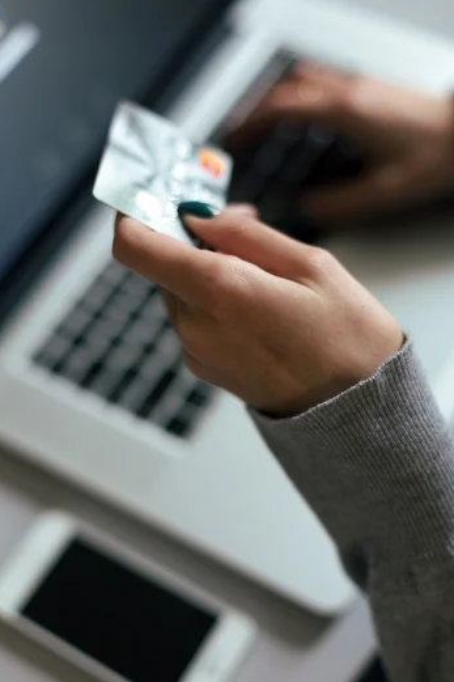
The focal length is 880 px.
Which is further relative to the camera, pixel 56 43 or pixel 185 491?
pixel 56 43

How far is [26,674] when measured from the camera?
1.60 ft

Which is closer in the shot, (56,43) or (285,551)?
(285,551)

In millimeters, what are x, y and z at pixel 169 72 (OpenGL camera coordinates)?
(-46, 213, -698)

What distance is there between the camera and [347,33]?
2.32 ft

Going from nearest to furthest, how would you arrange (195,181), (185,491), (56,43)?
(195,181) → (185,491) → (56,43)

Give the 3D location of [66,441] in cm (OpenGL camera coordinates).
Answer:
(-10, -6, -55)

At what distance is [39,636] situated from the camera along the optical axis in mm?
486

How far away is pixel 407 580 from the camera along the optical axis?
1.35 ft

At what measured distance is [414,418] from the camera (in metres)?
0.37

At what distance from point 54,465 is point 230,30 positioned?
16.0 inches

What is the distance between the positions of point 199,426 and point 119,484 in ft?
0.20

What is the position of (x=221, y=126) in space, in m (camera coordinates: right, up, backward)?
(0.00, 0.17, -0.68)

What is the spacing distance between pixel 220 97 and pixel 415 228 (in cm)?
20

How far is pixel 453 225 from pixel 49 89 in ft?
0.98

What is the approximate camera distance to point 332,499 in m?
0.41

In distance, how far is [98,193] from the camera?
14.7 inches

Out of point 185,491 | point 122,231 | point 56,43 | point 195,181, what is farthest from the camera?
point 56,43

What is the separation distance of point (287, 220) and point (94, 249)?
0.46 feet

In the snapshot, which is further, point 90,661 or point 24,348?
point 24,348

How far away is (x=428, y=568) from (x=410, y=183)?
0.29m

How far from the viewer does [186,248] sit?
0.36 m

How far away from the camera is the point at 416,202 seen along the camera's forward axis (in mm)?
607
